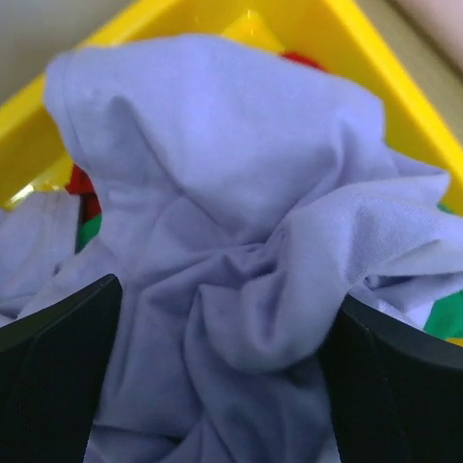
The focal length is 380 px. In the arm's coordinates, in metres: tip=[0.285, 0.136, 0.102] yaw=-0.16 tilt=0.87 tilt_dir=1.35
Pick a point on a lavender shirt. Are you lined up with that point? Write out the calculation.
Lavender shirt: at (233, 222)
Where the gripper would land if it went straight down: (211, 283)
Offset right in the image ≈ 0.008 m
Offset up in the image ≈ 0.025 m
Image right, in the arm's axes = (cos(yaw), sin(yaw)) = (cos(-0.16), sin(-0.16)) = (0.987, -0.159)
Image up, in the arm's axes = (-sin(yaw), cos(yaw)) = (0.159, 0.987)
Move = offset right × image right + offset up × image up = 0.008 × (0.987, -0.159) + 0.025 × (0.159, 0.987) = (0.012, 0.023) m
Target = tip + move = (0.285, 0.136) + (0.012, 0.023) = (0.297, 0.159) m
Length of the move = √(0.012² + 0.023²) = 0.026 m
Lined up (within 0.02 m)? 0.026 ≥ 0.02, so no
